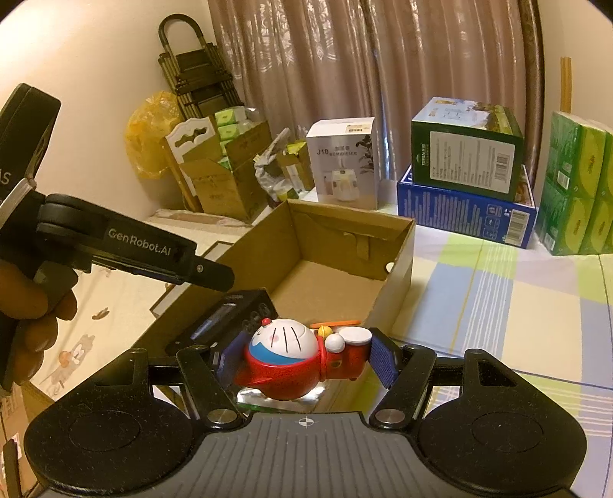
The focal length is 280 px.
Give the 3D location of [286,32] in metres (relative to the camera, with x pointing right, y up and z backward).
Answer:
(-0.109, 1.319, -1.222)

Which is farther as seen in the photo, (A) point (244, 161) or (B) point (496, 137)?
(A) point (244, 161)

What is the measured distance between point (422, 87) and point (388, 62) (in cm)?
21.1

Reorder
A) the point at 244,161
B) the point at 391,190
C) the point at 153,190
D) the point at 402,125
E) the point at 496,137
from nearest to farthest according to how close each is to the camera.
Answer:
the point at 496,137 → the point at 391,190 → the point at 244,161 → the point at 402,125 → the point at 153,190

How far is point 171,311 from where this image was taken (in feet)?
1.03

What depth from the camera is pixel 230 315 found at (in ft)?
1.06

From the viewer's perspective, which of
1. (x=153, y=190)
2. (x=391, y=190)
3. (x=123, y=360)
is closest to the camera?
(x=123, y=360)

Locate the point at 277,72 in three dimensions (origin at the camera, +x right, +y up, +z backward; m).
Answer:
(-0.171, 1.174, -1.455)

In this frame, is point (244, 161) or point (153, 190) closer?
point (244, 161)

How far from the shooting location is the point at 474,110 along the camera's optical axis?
17.71 inches

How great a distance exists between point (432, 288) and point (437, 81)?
1235 millimetres

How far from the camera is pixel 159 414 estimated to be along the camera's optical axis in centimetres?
5.3

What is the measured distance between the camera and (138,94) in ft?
4.01

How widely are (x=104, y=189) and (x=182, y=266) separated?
1585mm

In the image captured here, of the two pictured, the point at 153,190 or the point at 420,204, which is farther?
the point at 153,190

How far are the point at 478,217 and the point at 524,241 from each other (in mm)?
106

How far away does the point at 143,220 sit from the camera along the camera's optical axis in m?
1.51

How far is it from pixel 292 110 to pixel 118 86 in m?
1.08

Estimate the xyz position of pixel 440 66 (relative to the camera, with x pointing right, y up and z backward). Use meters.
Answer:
(0.653, 0.968, -1.031)

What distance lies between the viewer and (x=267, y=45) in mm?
1339

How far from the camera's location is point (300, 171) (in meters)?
1.15

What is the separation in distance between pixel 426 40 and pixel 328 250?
4.146 feet

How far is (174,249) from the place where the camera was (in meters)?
0.13
